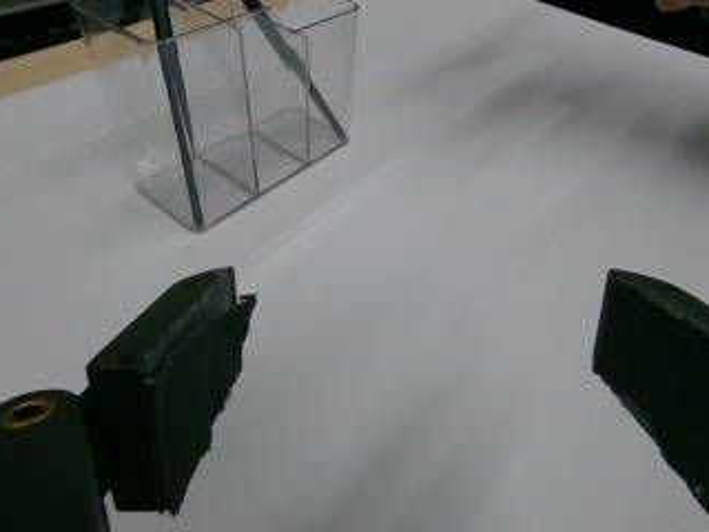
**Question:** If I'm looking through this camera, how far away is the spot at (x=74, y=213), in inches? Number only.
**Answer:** 10.4

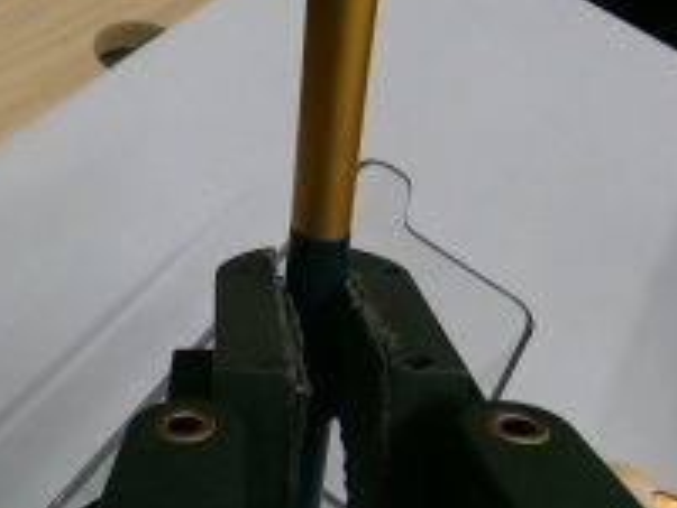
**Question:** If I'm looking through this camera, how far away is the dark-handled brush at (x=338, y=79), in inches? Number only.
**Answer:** 3.4

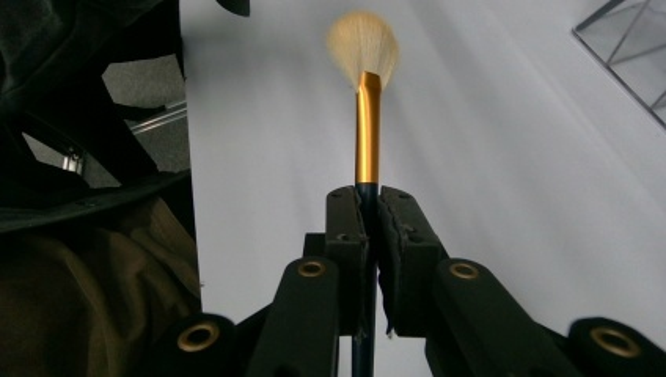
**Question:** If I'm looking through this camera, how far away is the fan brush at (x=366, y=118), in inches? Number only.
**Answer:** 3.5

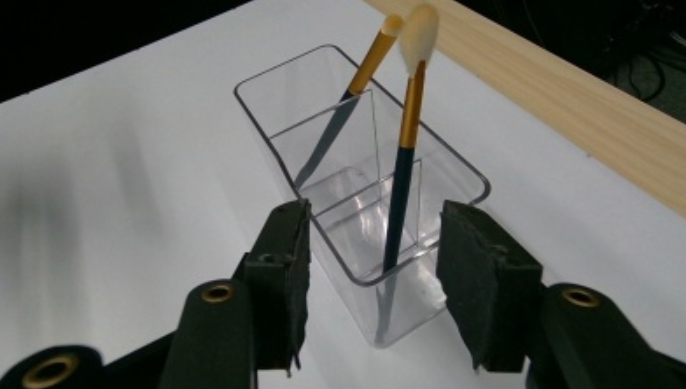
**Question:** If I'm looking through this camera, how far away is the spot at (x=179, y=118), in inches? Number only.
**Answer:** 13.9

